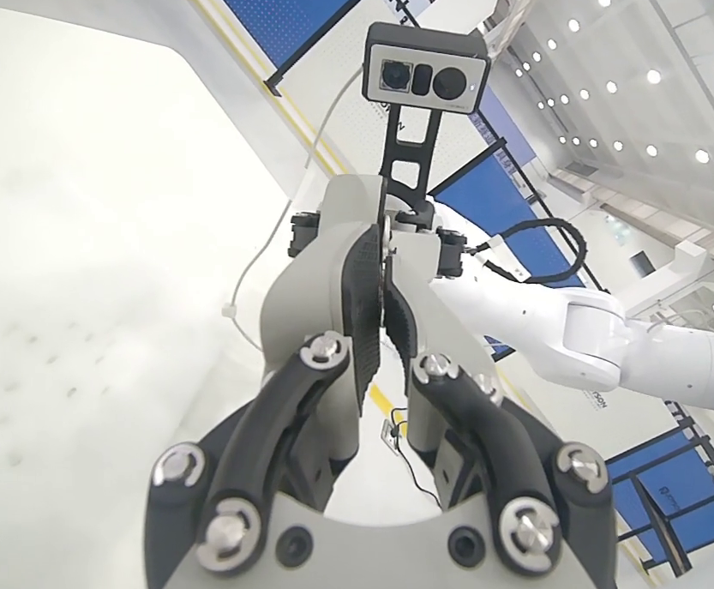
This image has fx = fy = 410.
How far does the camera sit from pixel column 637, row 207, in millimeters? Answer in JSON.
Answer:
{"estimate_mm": 5729}
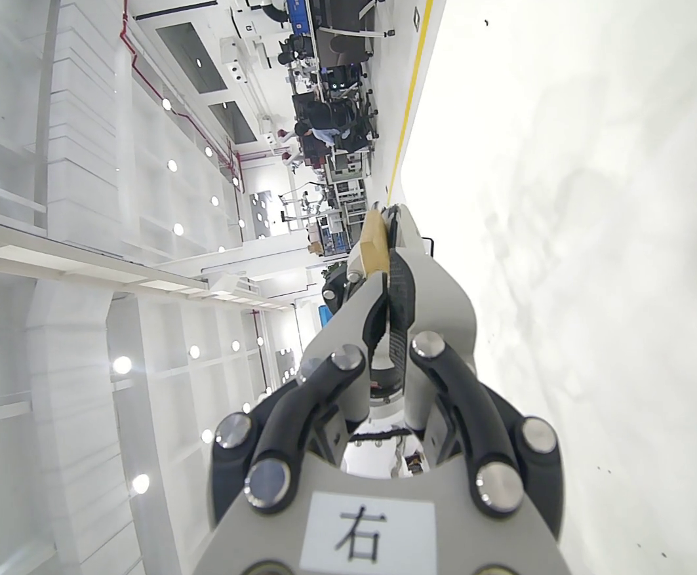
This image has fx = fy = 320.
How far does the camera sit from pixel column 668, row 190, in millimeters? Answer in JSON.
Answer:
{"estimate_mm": 134}
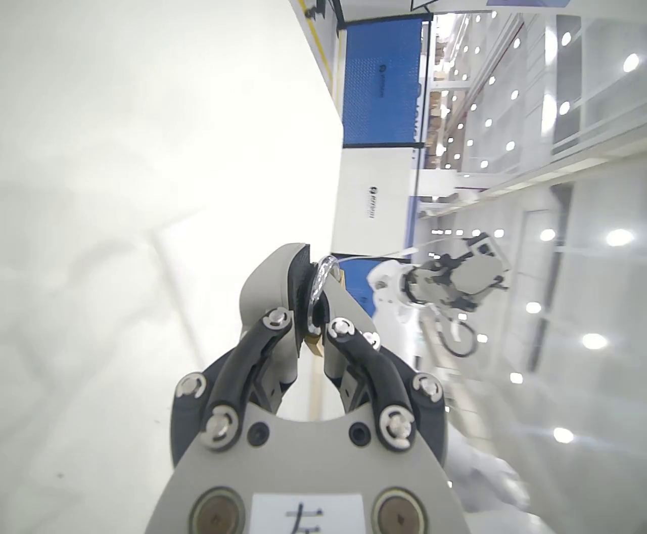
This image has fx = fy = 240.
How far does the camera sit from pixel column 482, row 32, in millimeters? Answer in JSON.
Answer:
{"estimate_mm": 4720}
